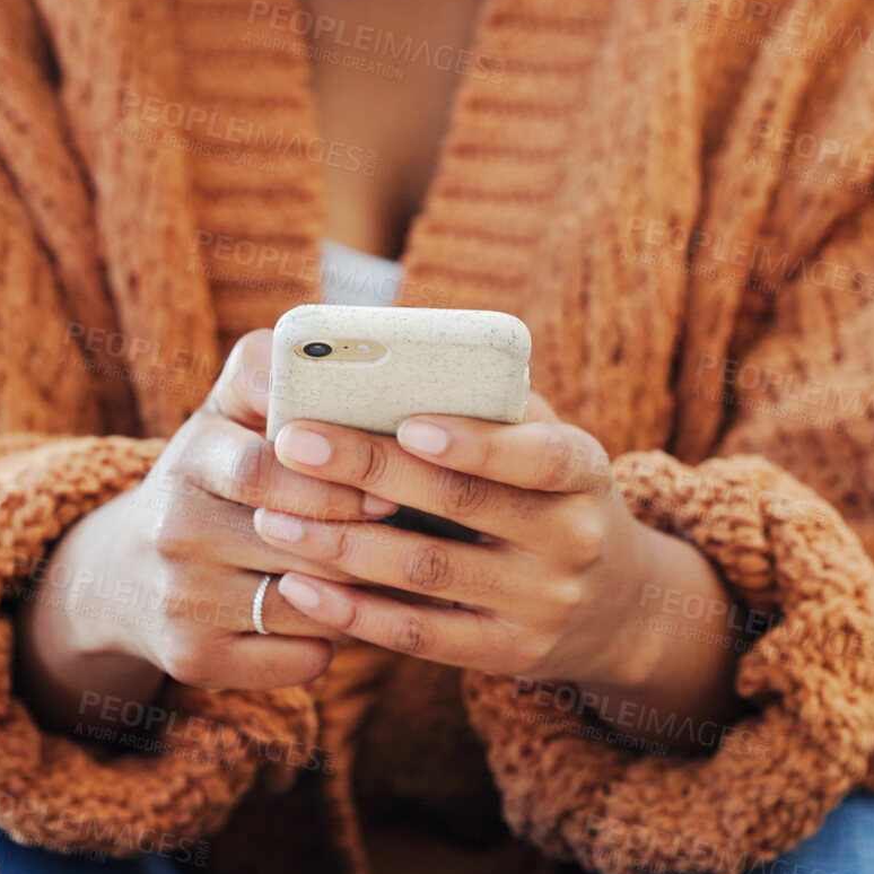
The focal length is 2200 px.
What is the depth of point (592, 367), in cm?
86.8
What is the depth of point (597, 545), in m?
0.659
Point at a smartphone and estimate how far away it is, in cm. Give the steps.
Pixel: (398, 373)
Opposite edges: (273, 368), (530, 379)
Apparent span = sqrt((530 - 273)^2 + (379 - 368)^2) = 257 px
True span ≈ 7.1 cm
Distance from the camera = focal length * true span / apparent span = 2200 * 7.1 / 257 = 60.8 cm
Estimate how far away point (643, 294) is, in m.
0.865
